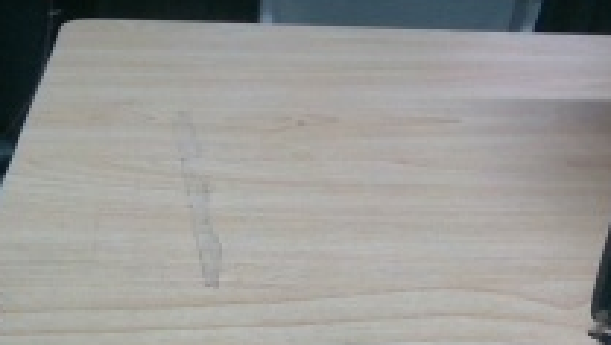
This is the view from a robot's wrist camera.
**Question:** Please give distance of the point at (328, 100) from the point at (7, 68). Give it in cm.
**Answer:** About 110.8 cm.

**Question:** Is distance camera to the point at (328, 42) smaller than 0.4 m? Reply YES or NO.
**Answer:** NO.

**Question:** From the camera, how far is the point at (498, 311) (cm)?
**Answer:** About 23.1 cm.

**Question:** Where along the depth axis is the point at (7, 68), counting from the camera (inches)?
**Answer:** About 49.9 in.

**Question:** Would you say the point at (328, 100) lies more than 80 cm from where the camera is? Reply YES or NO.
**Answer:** NO.

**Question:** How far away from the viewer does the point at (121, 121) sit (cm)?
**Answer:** About 32.7 cm.

